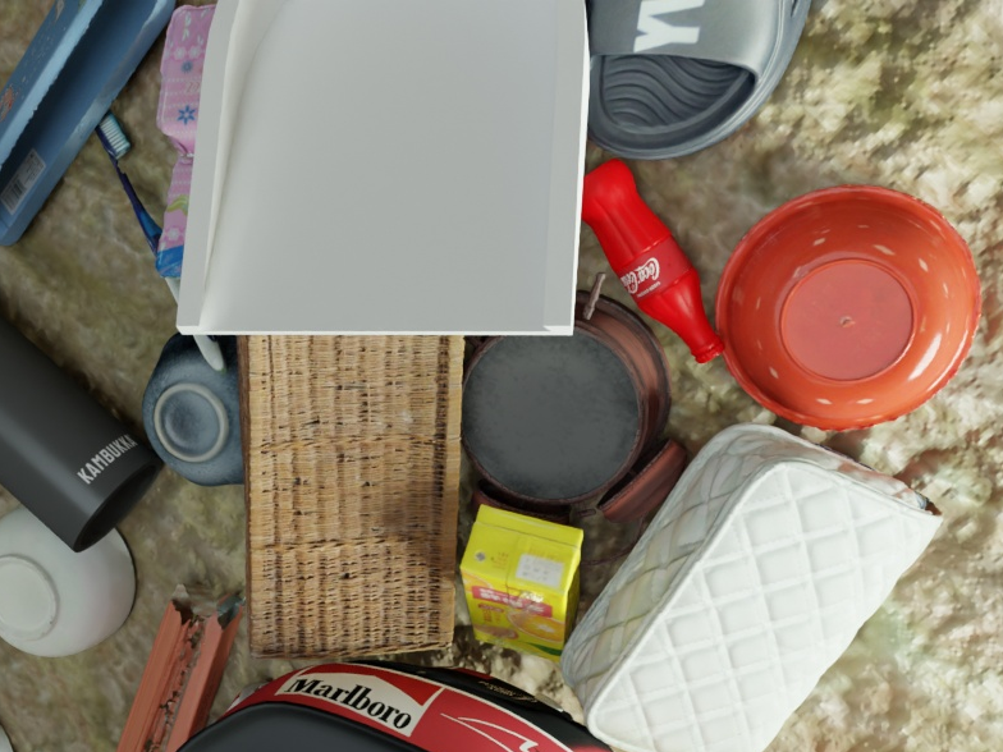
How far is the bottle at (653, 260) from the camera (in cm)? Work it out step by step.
Edge pixels: (589, 172), (712, 358)
Real size ≈ 12.1 cm
Apparent size = √((712 − 589)² + (358 − 172)²) = 223 px
Focal length ≈ 1170 px
Depth = focal length × real size ÷ apparent size = 1170 × 12.1 ÷ 223 = 63.5 cm
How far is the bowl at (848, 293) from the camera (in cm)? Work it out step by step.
Edge pixels: (715, 308), (980, 308)
Real size ≈ 13.7 cm
Apparent size = 980 − 715 = 265 px
Depth = focal length × real size ÷ apparent size = 1170 × 13.7 ÷ 265 = 60.5 cm
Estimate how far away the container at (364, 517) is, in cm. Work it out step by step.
Edge pixels: (352, 335), (350, 657)
Real size ≈ 18.3 cm
Apparent size = √((352 − 350)² + (657 − 335)²) = 322 px
Depth = focal length × real size ÷ apparent size = 1170 × 18.3 ÷ 322 = 66.5 cm
